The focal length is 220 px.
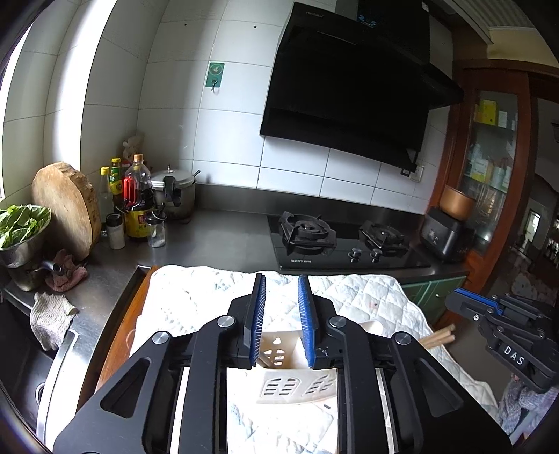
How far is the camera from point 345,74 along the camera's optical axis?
77.5 centimetres

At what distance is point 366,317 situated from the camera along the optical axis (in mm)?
484

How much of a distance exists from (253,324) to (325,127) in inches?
38.68

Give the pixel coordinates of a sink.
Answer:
(21, 356)

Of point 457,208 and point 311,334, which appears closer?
point 311,334

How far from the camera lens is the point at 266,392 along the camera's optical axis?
0.756 feet

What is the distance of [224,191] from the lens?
996 mm

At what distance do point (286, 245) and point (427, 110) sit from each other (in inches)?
43.26

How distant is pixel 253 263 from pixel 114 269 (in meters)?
0.44

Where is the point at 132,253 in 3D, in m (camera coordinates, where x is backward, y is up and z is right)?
(-0.565, -0.090, -0.475)

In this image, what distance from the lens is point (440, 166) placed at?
1150 mm

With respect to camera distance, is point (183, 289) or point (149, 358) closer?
point (149, 358)

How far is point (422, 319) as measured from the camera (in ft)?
1.55

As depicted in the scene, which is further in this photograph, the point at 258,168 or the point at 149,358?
the point at 258,168

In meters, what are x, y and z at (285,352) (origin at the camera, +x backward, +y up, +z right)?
(-0.269, -0.180, 0.006)

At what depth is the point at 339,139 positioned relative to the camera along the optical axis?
37.03 inches

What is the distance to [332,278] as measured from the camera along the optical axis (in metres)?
0.63

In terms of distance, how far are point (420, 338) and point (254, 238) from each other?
665 mm
